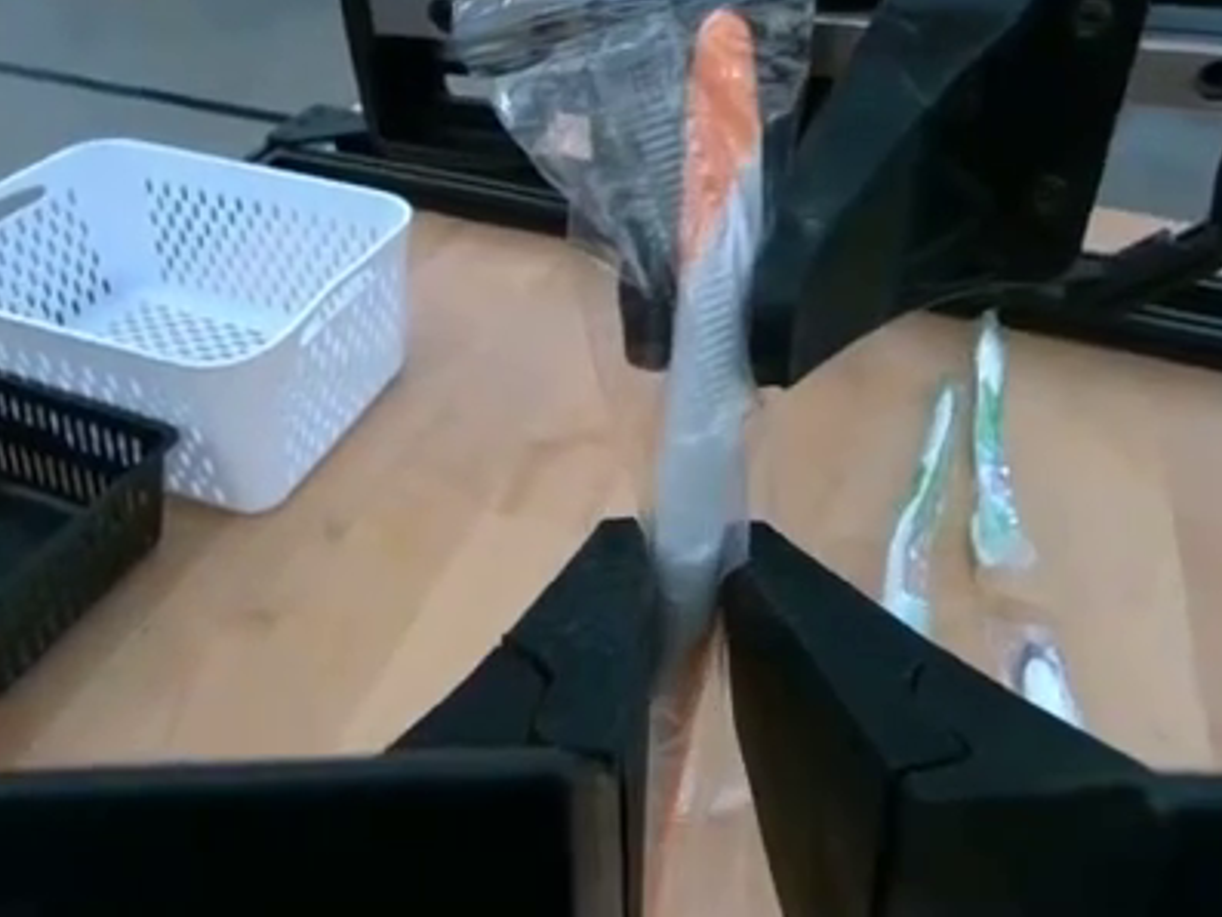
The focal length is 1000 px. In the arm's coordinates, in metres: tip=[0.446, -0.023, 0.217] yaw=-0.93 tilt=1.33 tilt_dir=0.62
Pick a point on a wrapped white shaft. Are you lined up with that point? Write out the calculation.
Wrapped white shaft: pixel (684, 484)
Where the gripper would land if lowered straight down: (685, 555)
Offset right in the picture ~ -0.003 m
Offset up in the picture ~ -0.008 m, ignoring height (the point only appears above the landing spot because of the viewpoint)
Picture right, in the arm's axes = (cos(yaw), sin(yaw)) = (cos(-0.93), sin(-0.93)) = (0.598, -0.802)
Picture up, in the arm's axes = (-sin(yaw), cos(yaw)) = (0.802, 0.598)
Move = offset right * picture right + offset up * picture up = -0.003 * (0.598, -0.802) + (-0.008) * (0.802, 0.598) = (-0.008, -0.002) m
New position = tip + move = (0.446, -0.023) + (-0.008, -0.002) = (0.438, -0.025) m
Distance to move = sqrt((-0.008)**2 + (-0.002)**2) = 0.008 m
Lined up (within 0.02 m)? 0.008 < 0.02, so yes
